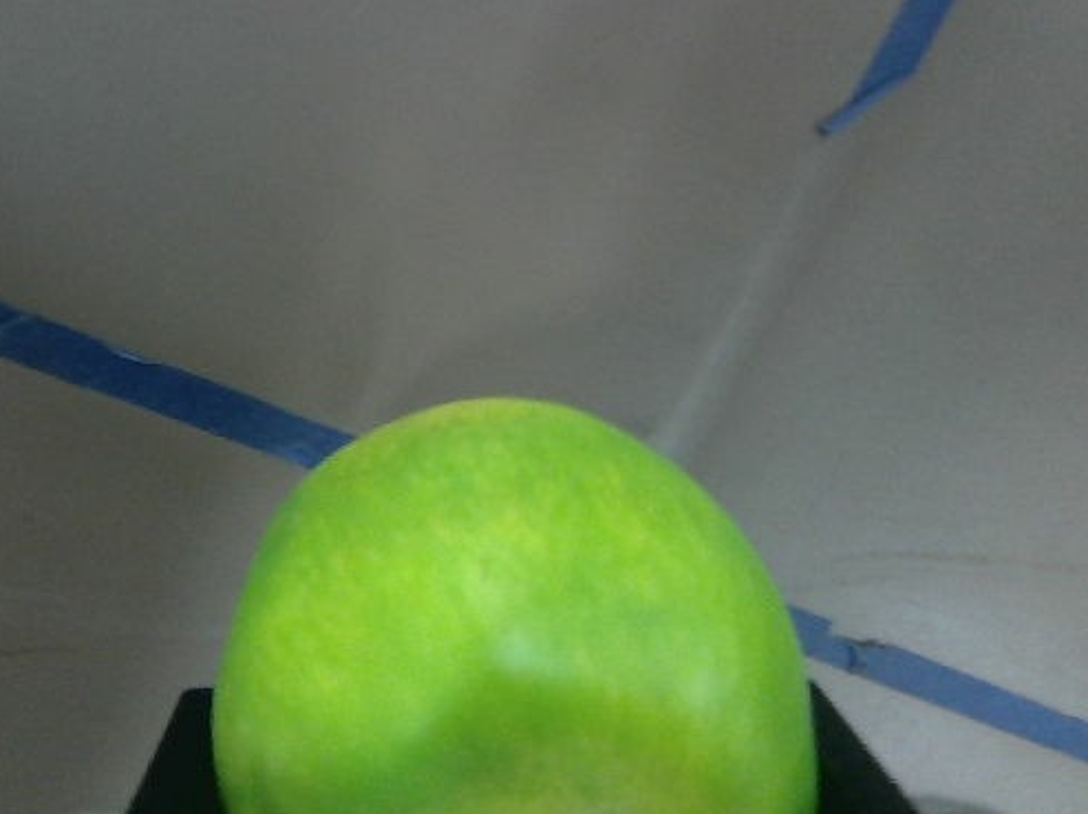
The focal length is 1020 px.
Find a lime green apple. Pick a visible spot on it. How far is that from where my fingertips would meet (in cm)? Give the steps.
Where the fingertips would meet: pixel (493, 719), depth ≈ 16.0 cm
Lime green apple: pixel (513, 647), depth ≈ 12.7 cm
Forward = object depth - fingertip depth = 12.7 - 16.0 = -3.3 cm
Right of the fingertips ≈ 0.0 cm
Down from the fingertips ≈ -2.1 cm
Total distance = √(forward² + right² + down²) = √((-3.3)² + 0.0² + (-2.1)²) = 3.9 cm
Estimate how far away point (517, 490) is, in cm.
13.8
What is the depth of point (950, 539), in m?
0.232
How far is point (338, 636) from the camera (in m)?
0.132
